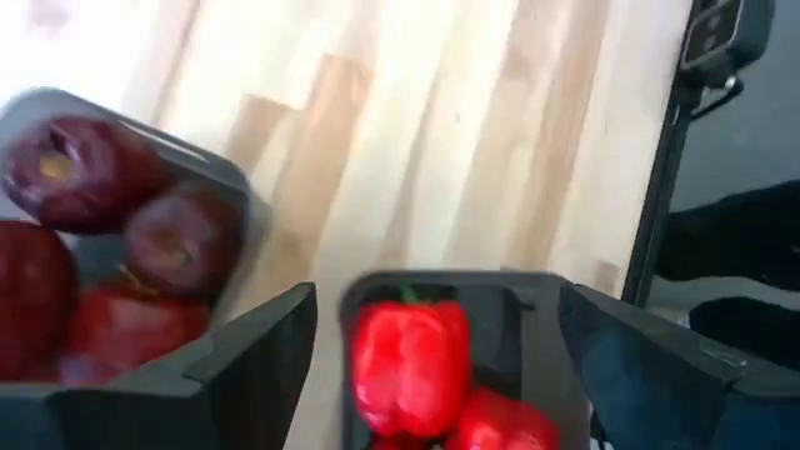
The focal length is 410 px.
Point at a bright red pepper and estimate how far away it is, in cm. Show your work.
Location: (413, 336)
Edge pixels: (353, 369), (469, 369)
Apparent size = 469 - 353 = 116 px
Real size ≈ 6.6 cm
Distance from the camera = focal length * real size / apparent size = 410 * 6.6 / 116 = 23.3 cm
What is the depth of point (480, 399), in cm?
23.4
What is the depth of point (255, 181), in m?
0.30
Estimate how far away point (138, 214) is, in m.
0.22
